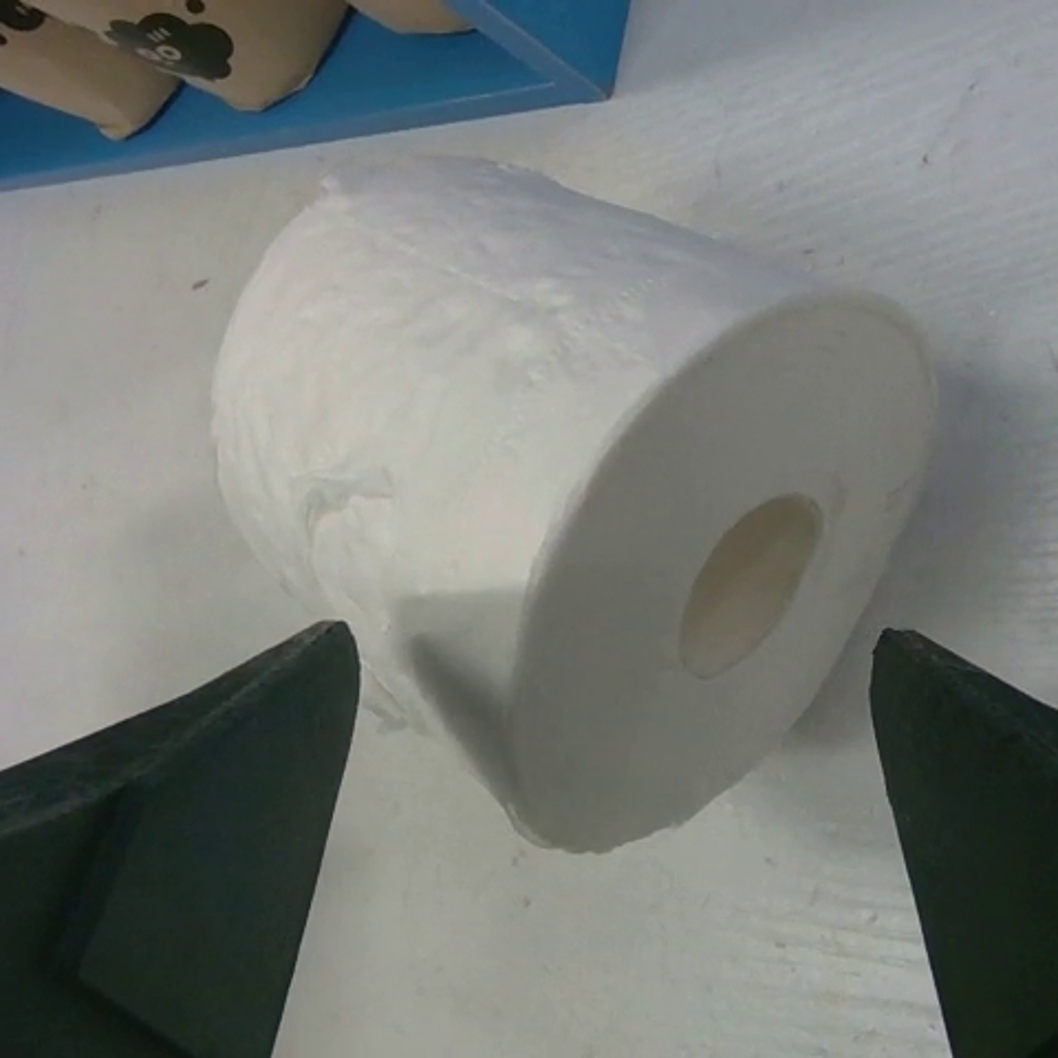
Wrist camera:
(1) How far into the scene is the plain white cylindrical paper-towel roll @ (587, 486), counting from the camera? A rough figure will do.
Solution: ~13 cm.
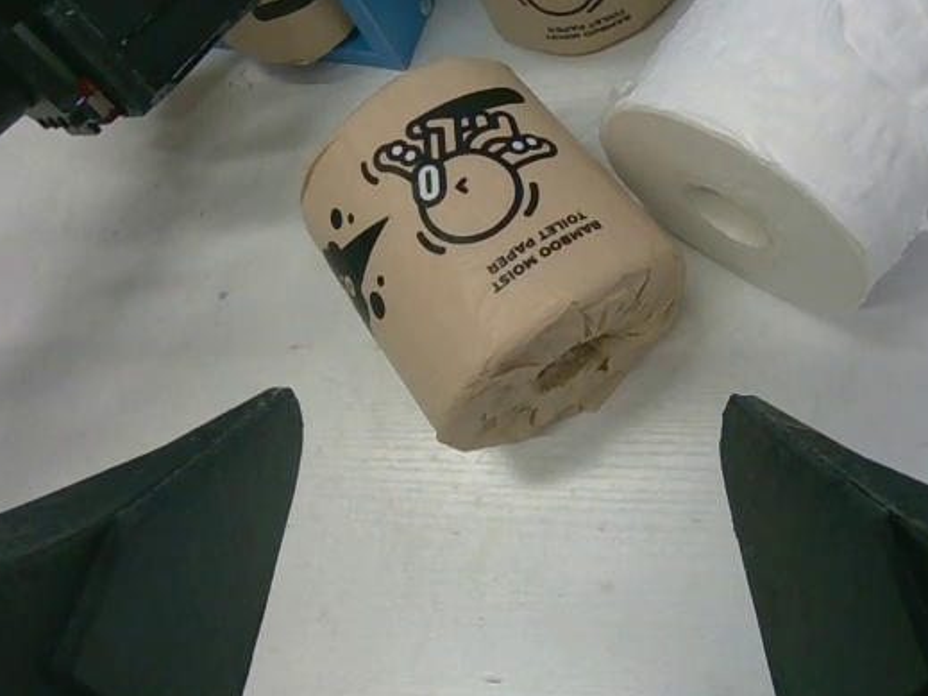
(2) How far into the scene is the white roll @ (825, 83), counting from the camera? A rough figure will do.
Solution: ~23 cm.
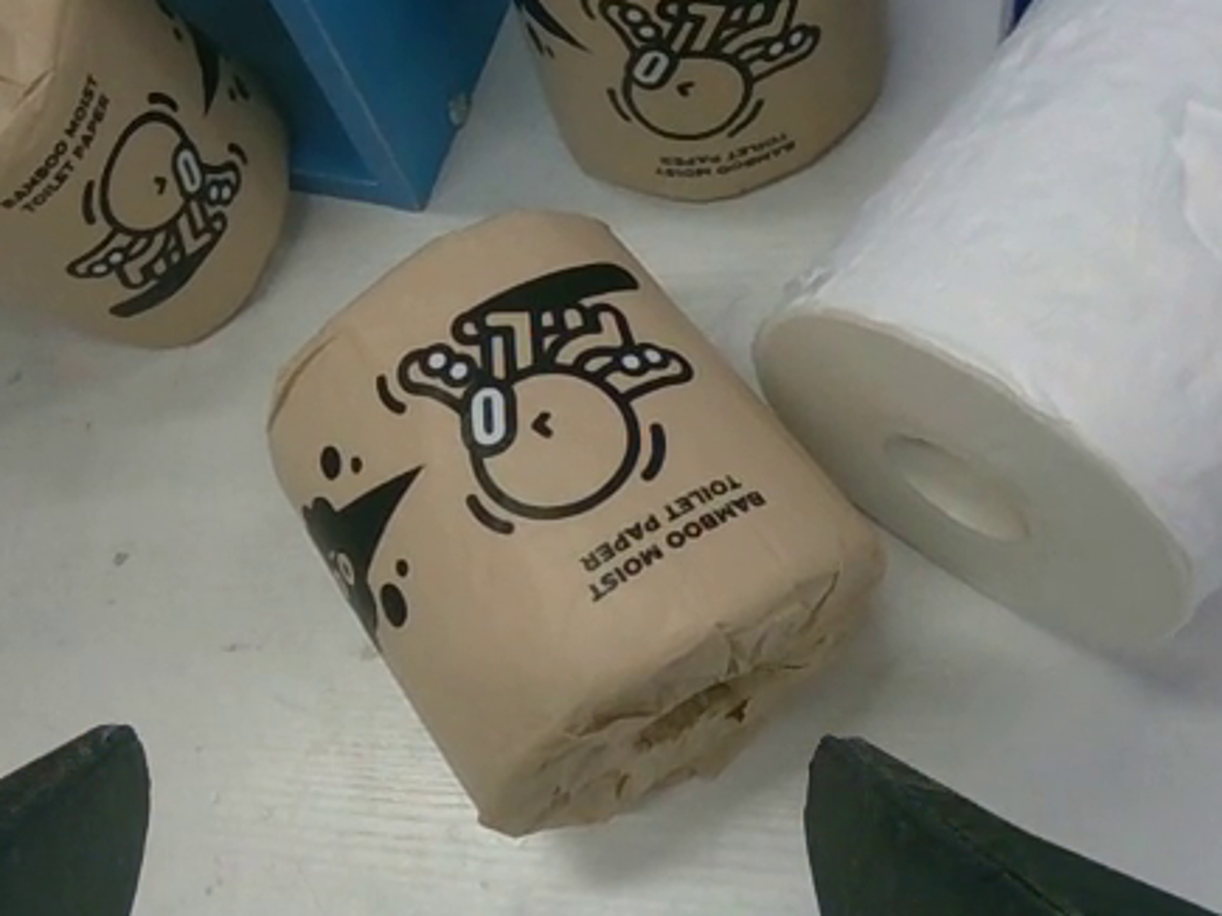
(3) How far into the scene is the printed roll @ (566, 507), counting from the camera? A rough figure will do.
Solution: ~24 cm.
